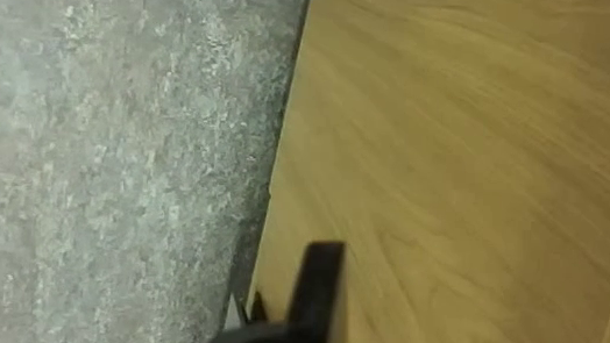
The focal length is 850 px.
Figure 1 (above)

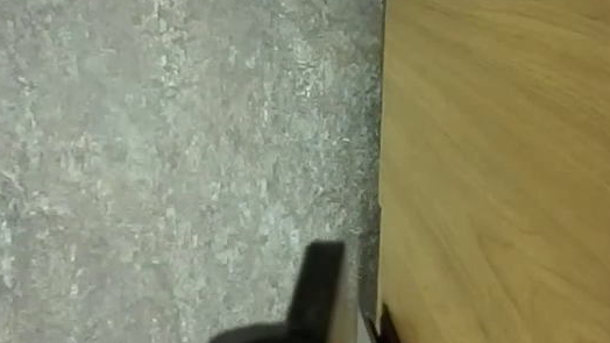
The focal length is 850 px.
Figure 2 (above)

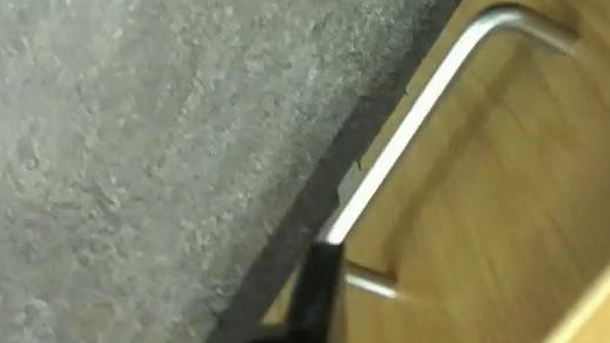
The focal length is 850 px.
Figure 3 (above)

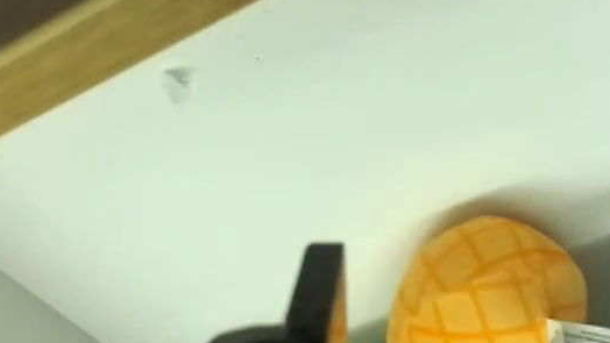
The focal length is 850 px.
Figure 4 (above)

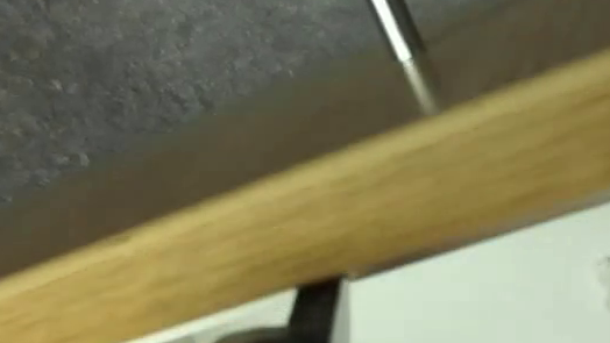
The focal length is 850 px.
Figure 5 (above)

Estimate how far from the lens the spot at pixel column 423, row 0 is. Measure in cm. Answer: 96.8 cm
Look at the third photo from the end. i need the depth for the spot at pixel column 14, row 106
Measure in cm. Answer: 108.0 cm
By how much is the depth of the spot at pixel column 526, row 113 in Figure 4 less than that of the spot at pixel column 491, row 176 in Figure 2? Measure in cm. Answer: 13.3 cm
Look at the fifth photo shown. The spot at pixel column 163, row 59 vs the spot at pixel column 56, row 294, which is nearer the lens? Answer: the spot at pixel column 56, row 294
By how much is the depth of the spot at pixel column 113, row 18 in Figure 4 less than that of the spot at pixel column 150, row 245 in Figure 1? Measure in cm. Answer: 77.3 cm
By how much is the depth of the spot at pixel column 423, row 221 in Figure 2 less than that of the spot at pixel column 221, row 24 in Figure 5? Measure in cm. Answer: 36.0 cm
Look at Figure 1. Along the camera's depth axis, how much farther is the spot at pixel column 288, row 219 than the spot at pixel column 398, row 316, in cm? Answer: 31.1 cm
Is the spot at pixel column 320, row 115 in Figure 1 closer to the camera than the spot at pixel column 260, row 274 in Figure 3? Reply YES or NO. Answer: YES
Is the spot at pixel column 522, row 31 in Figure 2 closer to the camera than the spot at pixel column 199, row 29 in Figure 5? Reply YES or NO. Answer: YES
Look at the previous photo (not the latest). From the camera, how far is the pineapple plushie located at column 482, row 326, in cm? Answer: 35.2 cm
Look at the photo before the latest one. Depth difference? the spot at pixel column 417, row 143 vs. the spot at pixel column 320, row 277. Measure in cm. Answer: 22.5 cm
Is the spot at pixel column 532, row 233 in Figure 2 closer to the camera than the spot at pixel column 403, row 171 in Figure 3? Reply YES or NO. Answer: NO
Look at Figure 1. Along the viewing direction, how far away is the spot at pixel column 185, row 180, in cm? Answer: 94.7 cm
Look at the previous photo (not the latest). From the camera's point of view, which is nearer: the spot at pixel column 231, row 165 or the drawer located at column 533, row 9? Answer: the drawer located at column 533, row 9
